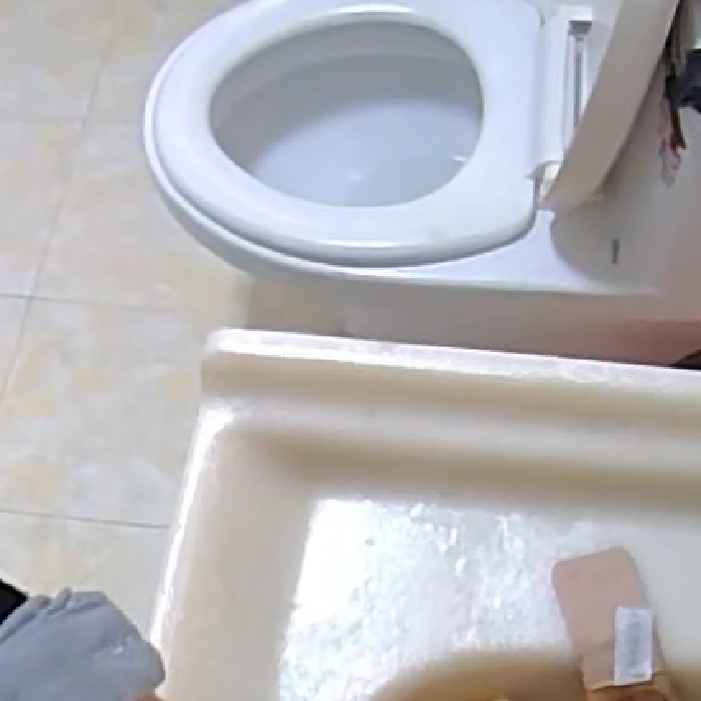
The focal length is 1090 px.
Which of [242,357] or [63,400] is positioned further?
[63,400]

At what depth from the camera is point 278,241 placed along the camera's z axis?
3.562ft

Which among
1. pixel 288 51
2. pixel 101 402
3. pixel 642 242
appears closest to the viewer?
pixel 642 242

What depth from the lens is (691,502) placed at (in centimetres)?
47.8

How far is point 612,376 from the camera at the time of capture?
468 millimetres

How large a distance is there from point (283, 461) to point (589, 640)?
0.529ft

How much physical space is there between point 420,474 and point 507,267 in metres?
0.576

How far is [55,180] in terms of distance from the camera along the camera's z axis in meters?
1.671

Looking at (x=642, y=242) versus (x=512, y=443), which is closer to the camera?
(x=512, y=443)

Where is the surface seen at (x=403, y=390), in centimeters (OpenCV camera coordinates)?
(2.4, 1.8, 48.9)

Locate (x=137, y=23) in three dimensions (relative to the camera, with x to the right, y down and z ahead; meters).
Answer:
(-0.319, -0.495, 1.746)

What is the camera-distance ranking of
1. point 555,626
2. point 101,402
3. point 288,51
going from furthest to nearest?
point 101,402
point 288,51
point 555,626

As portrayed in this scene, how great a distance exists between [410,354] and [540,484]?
8.4 cm

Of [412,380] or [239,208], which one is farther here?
[239,208]

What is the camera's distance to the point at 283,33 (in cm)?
123.4

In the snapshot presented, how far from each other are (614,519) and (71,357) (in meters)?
1.125

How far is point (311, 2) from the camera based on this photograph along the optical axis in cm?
122.0

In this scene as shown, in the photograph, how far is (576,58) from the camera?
1.123 meters

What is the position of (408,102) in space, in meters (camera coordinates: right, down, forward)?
(0.070, -0.284, 1.278)

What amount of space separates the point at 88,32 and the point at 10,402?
25.13 inches

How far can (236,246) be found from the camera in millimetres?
1092

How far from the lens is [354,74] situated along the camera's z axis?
1260 mm

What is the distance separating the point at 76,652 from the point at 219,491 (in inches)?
8.53
